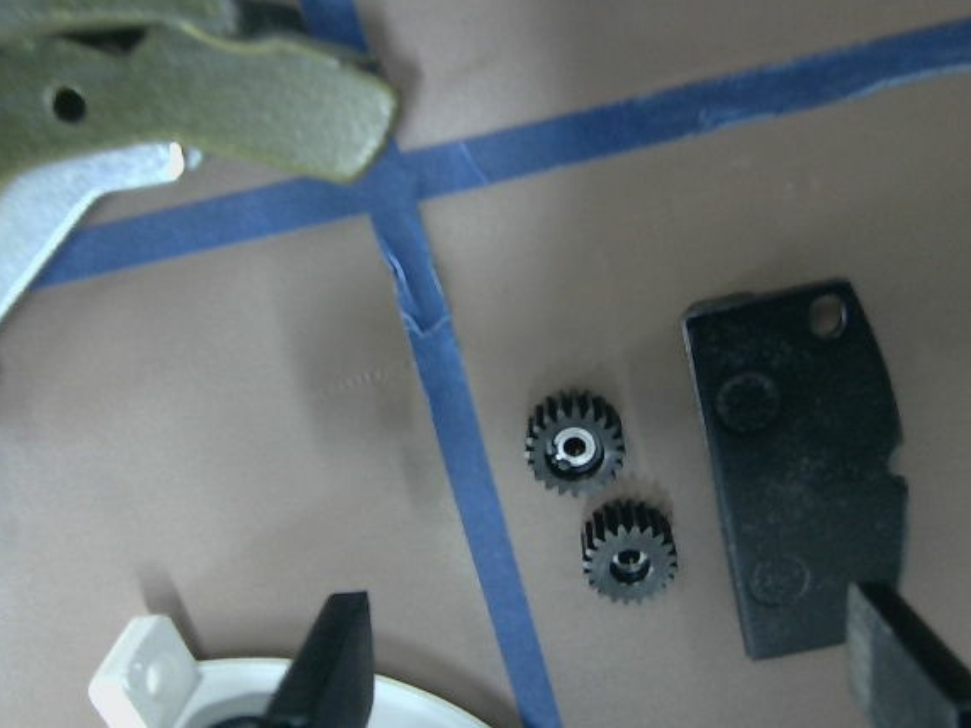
| gripper tip distance to the gear located at (630,557) | 2.5 cm. |
